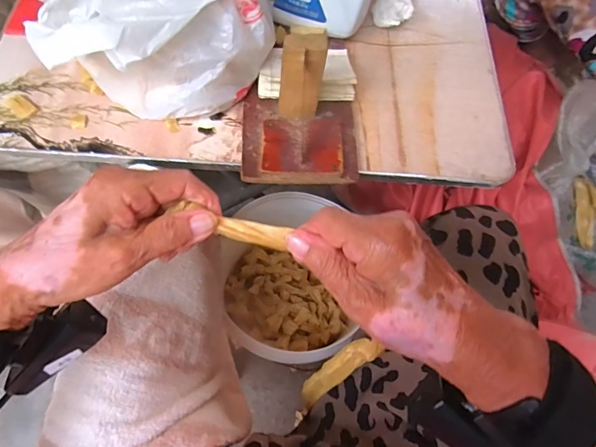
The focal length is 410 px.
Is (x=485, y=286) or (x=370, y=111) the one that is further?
(x=370, y=111)

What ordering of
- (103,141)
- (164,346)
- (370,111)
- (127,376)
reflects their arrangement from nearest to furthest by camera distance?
(127,376) < (164,346) < (103,141) < (370,111)

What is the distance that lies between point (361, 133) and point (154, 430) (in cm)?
35.1

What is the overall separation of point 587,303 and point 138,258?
99.3cm

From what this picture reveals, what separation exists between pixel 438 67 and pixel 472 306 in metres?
0.38

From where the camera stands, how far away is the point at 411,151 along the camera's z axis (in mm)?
448

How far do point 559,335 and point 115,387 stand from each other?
0.50 metres

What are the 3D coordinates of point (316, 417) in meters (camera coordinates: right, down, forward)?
(0.018, 0.199, 0.421)

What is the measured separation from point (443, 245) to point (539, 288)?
57.0cm

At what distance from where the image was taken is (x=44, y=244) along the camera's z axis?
0.672 feet

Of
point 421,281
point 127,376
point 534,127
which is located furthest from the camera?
point 534,127

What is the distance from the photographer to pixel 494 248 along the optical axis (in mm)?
400

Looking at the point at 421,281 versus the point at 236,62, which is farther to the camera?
the point at 236,62

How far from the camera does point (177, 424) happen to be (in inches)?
13.41

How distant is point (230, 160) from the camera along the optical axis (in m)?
0.43

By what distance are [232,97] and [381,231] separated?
11.07 inches

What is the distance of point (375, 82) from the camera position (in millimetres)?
488

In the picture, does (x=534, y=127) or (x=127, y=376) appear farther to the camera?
(x=534, y=127)

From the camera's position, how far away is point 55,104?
0.44 metres

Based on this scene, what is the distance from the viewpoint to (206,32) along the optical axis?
389mm

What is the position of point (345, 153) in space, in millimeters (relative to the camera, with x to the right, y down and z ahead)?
(47, -72, 423)

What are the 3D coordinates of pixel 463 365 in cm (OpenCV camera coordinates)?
(8.3, 7.2, 21.3)

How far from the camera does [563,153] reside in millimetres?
794
